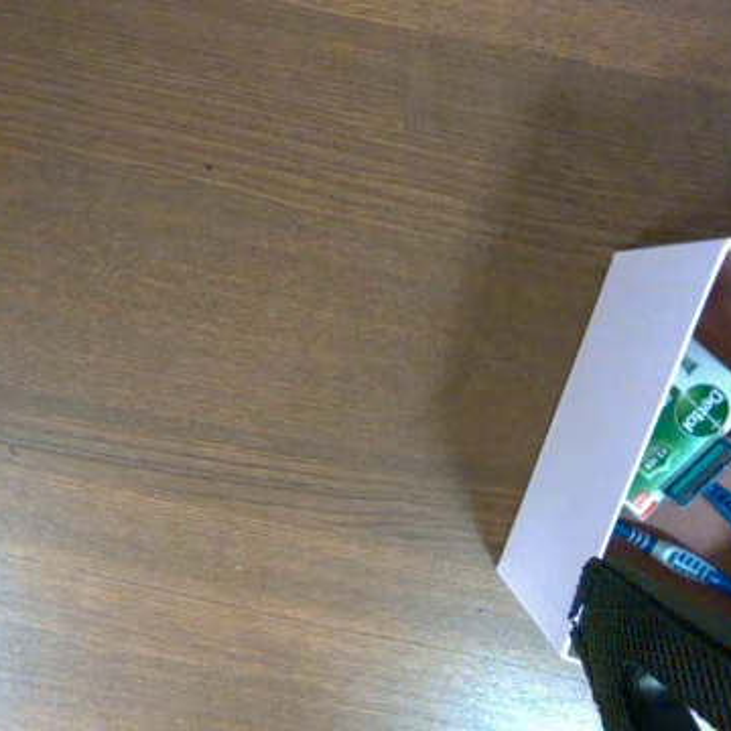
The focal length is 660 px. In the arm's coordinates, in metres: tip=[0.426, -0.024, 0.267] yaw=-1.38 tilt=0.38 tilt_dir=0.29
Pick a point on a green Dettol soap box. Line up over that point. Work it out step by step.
Green Dettol soap box: at (711, 399)
Going straight down, the gripper lands at: (288, 388)
Gap right in the image ~ 0.216 m
Gap up in the image ~ 0.001 m
Image right, in the arm's axes = (cos(yaw), sin(yaw)) = (cos(-1.38), sin(-1.38)) = (0.190, -0.982)
Image up, in the arm's axes = (-sin(yaw), cos(yaw)) = (0.982, 0.190)
Move = gap right * image right + gap up * image up = 0.216 * (0.190, -0.982) + 0.001 * (0.982, 0.190) = (0.042, -0.212) m
Target = tip + move = (0.426, -0.024) + (0.042, -0.212) = (0.468, -0.236) m
Length of the move = sqrt(0.042**2 + (-0.212)**2) = 0.216 m
Already lined up (within 0.02 m)? 0.216 >= 0.02, so no
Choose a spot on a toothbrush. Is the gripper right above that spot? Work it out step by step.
Toothbrush: at (671, 555)
Going straight down, the gripper lands at: (288, 388)
Gap right in the image ~ 0.215 m
Gap up in the image ~ -0.089 m
Image right, in the arm's axes = (cos(yaw), sin(yaw)) = (cos(-1.38), sin(-1.38)) = (0.190, -0.982)
Image up, in the arm's axes = (-sin(yaw), cos(yaw)) = (0.982, 0.190)
Move = gap right * image right + gap up * image up = 0.215 * (0.190, -0.982) + (-0.089) * (0.982, 0.190) = (-0.047, -0.228) m
Target = tip + move = (0.426, -0.024) + (-0.047, -0.228) = (0.379, -0.252) m
Length of the move = sqrt((-0.047)**2 + (-0.228)**2) = 0.233 m
Lined up (within 0.02 m)? 0.233 >= 0.02, so no
